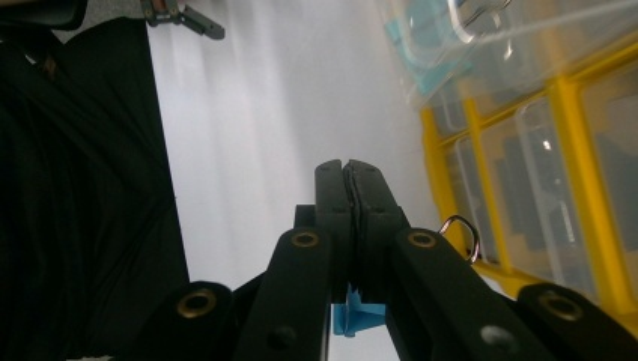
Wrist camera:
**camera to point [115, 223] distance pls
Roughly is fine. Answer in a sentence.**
Relative to the camera, point [115, 223] sits at a depth of 43 centimeters.

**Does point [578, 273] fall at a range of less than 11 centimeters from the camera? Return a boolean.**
false

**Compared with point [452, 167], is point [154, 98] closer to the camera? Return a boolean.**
false

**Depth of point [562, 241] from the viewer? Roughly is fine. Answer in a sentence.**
Along the camera's viewing axis, point [562, 241] is 19 centimeters out.

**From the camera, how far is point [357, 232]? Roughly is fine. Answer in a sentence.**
The distance from the camera to point [357, 232] is 9 centimeters.

